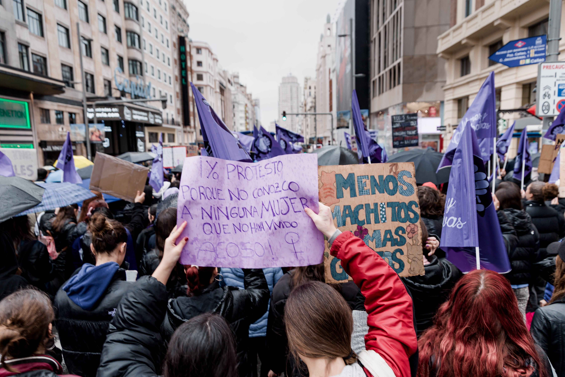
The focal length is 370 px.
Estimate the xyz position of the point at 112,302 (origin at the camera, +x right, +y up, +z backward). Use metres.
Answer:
(-1.11, -0.74, -2.39)

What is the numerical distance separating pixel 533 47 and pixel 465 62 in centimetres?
2023

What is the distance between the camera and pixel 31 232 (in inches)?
157

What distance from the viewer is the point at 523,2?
17487 millimetres

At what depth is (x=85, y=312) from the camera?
239cm

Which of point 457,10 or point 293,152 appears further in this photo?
point 457,10

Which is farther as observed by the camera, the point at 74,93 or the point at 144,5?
the point at 144,5

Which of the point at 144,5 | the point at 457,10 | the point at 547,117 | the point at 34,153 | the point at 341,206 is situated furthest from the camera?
the point at 144,5

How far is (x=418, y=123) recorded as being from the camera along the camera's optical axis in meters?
27.9

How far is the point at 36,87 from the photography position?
2216 centimetres

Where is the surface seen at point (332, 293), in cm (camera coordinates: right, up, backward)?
(21, -44, -155)

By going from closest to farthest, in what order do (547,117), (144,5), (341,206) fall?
(341,206)
(547,117)
(144,5)

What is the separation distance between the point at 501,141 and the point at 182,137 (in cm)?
5588

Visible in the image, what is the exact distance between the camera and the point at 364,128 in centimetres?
618

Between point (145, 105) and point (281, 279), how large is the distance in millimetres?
39062

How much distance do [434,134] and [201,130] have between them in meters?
33.9

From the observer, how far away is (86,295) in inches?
93.8

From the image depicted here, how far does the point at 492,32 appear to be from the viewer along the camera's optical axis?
2173 cm

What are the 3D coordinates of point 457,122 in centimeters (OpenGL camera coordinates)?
(1243, 469, -2633)

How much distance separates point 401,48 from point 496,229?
36258mm

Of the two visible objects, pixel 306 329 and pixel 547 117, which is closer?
pixel 306 329

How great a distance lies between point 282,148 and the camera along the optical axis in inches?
425

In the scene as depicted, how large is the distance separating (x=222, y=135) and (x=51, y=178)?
25.2ft
